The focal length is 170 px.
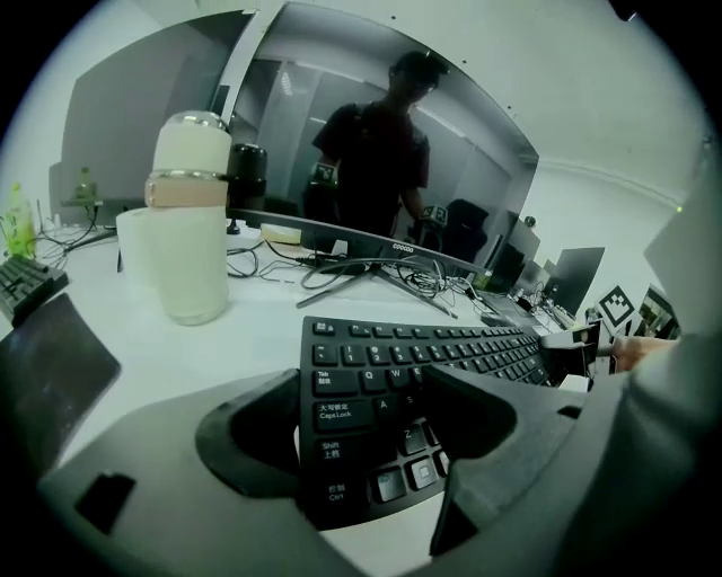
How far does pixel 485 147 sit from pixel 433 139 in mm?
125

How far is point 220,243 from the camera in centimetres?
14.5

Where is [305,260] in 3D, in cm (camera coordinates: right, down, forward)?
(-12.6, -5.8, 36.5)

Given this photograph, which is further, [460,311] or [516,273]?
[516,273]

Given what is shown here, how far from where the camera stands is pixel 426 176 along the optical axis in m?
0.249

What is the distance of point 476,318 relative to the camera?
0.389 m

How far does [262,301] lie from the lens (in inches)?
8.81

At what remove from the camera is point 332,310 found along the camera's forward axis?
257 mm

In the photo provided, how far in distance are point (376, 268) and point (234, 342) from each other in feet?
1.079

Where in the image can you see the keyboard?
(451,351)

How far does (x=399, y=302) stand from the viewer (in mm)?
342

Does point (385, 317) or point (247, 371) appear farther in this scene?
point (385, 317)

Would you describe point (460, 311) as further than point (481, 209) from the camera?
Yes

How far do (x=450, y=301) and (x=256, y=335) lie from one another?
44.7 centimetres

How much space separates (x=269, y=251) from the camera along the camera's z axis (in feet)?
1.207

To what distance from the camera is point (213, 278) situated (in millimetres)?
151

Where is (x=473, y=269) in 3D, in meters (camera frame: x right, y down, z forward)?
(0.277, -0.042, 0.381)

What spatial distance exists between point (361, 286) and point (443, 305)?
0.211 metres
